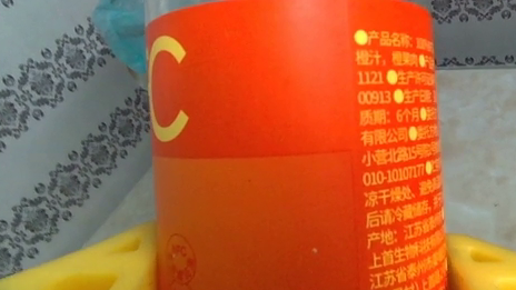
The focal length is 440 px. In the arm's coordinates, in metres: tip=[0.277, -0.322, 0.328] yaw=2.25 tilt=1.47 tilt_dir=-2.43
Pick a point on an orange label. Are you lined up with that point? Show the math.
Orange label: at (291, 159)
Where the gripper would land if lowered vertically: (308, 254)
Gap right in the image ≈ 0.009 m (as if seen from straight overhead; perspective puts the point's pixel left of the landing spot)
Gap up in the image ≈ -0.013 m (as if seen from straight overhead; perspective puts the point's pixel above the landing spot)
Image right, in the arm's axes = (cos(yaw), sin(yaw)) = (cos(2.25), sin(2.25)) = (-0.628, 0.778)
Image up, in the arm's axes = (-sin(yaw), cos(yaw)) = (-0.778, -0.628)
Move = gap right × image right + gap up × image up = 0.009 × (-0.628, 0.778) + (-0.013) × (-0.778, -0.628) = (0.004, 0.015) m
Goal = tip + move = (0.277, -0.322) + (0.004, 0.015) = (0.281, -0.307) m
Length of the move = √(0.004² + 0.015²) = 0.016 m
Lined up (within 0.02 m)? 0.016 < 0.02, so yes
